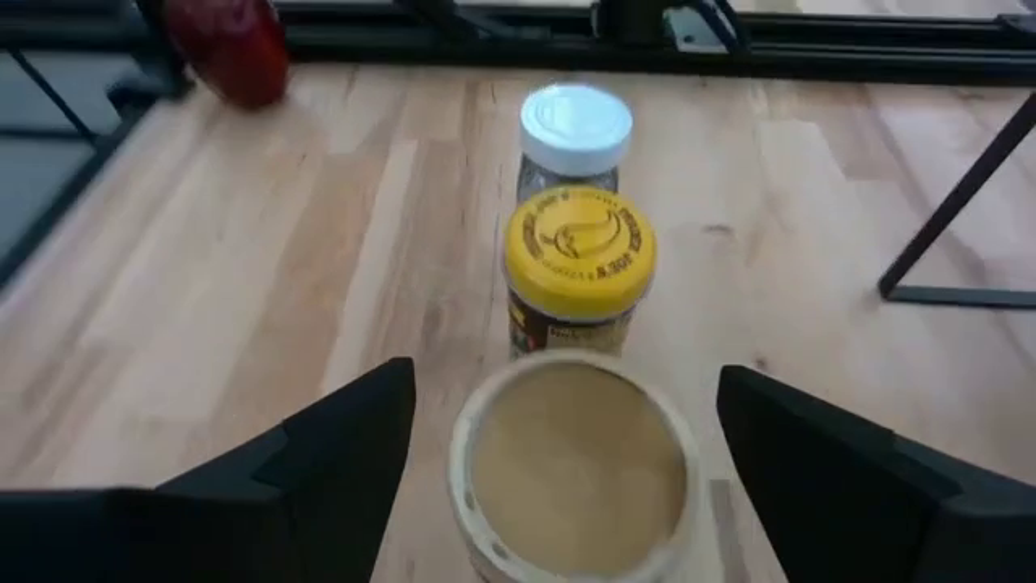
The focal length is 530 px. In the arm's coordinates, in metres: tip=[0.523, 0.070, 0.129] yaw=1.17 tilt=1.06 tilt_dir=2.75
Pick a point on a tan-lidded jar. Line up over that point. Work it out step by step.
Tan-lidded jar: at (570, 451)
Spot straight below the gripper: (562, 450)
Offset right in the picture ≈ 0.002 m
Offset up in the picture ≈ 0.000 m
Picture right, in the arm's axes = (cos(yaw), sin(yaw)) = (cos(1.17), sin(1.17)) = (0.390, 0.921)
Picture up, in the arm's axes = (-sin(yaw), cos(yaw)) = (-0.921, 0.390)
Move = offset right × picture right + offset up × picture up = 0.002 × (0.390, 0.921) + 0.000 × (-0.921, 0.390) = (0.001, 0.002) m
Goal = tip + move = (0.523, 0.070) + (0.001, 0.002) = (0.524, 0.072) m
Distance to move = √(0.001² + 0.002²) = 0.002 m
Lined up to begin with (within 0.02 m)? 0.002 < 0.02, so yes
